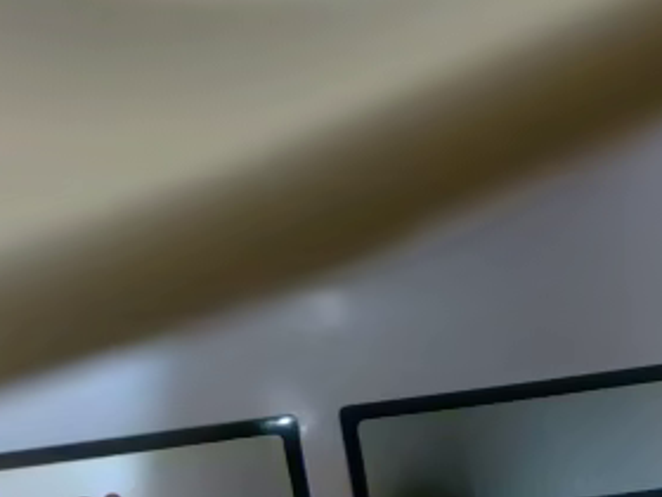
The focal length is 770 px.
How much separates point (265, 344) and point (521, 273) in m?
0.032

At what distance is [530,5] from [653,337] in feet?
0.141

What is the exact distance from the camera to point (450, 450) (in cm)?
9.0

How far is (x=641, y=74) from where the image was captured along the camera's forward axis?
0.090 metres

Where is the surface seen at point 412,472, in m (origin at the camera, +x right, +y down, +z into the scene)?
(0.010, 0.027, 0.091)

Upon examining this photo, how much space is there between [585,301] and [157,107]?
0.057m

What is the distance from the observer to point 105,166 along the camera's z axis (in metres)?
0.100

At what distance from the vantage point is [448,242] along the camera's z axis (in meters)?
0.091

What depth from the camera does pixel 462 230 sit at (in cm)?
9.0

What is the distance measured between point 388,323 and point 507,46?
3.7cm

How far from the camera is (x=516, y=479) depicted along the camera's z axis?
8.9 cm

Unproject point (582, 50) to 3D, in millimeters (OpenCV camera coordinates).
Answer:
(31, -24, 93)

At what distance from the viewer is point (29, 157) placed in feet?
0.334

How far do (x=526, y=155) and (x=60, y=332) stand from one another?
61 mm

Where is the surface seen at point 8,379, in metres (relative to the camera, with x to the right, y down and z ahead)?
(-0.040, 0.016, 0.100)

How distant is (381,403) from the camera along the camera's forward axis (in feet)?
0.300

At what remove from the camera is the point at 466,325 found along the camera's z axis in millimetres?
90
